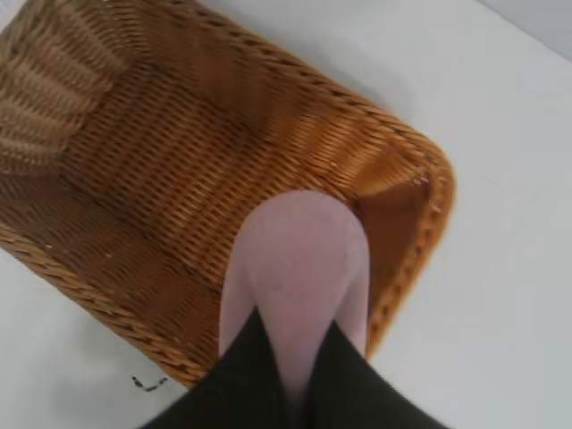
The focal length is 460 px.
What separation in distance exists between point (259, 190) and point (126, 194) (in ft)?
0.328

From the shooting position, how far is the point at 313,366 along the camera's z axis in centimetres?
8.3

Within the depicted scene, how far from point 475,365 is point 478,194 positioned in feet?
0.419

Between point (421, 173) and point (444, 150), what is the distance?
8.4 centimetres

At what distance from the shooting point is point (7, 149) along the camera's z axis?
1.016 ft

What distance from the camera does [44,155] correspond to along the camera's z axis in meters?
0.338

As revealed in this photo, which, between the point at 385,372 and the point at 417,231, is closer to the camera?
the point at 417,231

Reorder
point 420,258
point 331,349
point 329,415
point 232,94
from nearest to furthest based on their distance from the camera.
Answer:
1. point 329,415
2. point 331,349
3. point 420,258
4. point 232,94

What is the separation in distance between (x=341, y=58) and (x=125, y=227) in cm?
21.1

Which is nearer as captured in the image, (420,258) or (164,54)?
(420,258)

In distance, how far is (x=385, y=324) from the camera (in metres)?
0.257

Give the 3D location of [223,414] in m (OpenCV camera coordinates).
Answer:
(-0.009, 0.030, 0.067)

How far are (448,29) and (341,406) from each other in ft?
1.201

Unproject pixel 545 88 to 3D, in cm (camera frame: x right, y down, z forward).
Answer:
(20.3, -9.1, 36.6)

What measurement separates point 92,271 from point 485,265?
0.906ft

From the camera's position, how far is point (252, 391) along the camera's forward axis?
0.074m

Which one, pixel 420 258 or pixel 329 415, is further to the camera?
pixel 420 258

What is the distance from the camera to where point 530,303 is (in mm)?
345

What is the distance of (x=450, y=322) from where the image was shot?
0.342 metres

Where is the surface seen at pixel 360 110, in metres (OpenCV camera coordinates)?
(0.044, -0.058, 0.282)

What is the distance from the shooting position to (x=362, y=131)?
294mm

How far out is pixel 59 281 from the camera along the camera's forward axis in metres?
0.254

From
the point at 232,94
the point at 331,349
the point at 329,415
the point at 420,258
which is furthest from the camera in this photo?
the point at 232,94
